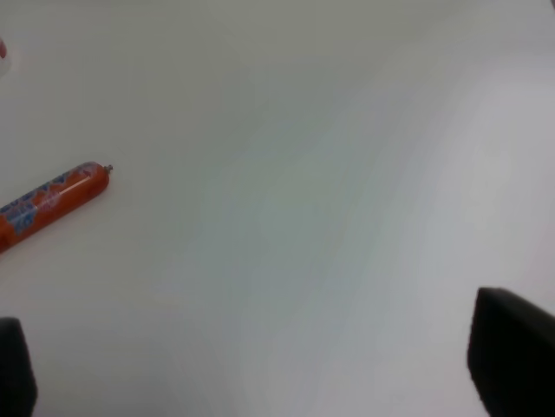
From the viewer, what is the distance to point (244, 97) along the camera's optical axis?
1.734ft

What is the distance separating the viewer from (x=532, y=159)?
0.49m

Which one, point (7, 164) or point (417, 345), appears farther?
point (7, 164)

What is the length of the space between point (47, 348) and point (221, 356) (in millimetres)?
125

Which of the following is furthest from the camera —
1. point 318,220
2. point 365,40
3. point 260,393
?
point 365,40

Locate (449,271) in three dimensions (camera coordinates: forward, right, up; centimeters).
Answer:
(42.3, 13.2, -4.1)

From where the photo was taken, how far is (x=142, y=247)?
43.3cm

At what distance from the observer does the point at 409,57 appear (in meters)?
0.56

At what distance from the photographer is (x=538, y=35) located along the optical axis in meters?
0.58

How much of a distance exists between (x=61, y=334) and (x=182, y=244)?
0.11m

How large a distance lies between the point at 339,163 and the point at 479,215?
5.05 inches

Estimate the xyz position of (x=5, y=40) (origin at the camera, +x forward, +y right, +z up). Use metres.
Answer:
(0.571, -0.295, 0.191)

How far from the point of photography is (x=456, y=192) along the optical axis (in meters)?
0.47

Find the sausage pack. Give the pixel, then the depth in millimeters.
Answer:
[52,204], 431 millimeters

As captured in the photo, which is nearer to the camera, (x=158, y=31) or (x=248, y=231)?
(x=248, y=231)

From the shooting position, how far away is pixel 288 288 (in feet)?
1.36

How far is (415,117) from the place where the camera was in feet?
1.69

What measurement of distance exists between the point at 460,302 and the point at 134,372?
0.24 meters
